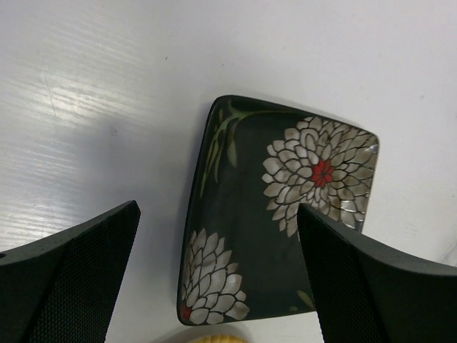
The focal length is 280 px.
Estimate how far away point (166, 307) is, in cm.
24.3
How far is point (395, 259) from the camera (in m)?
0.077
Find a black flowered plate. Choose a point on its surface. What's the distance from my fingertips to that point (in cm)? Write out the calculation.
Where the fingertips would meet: pixel (216, 206), depth ≈ 14.9 cm
Black flowered plate: pixel (270, 157), depth ≈ 25.3 cm
Forward = object depth - fingertip depth = 25.3 - 14.9 = 10.4 cm
Right of the fingertips ≈ 4.5 cm
Down from the fingertips ≈ -3.2 cm
Distance = √(forward² + right² + down²) = √(10.4² + 4.5² + (-3.2)²) = 11.8 cm
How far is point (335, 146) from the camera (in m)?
0.274
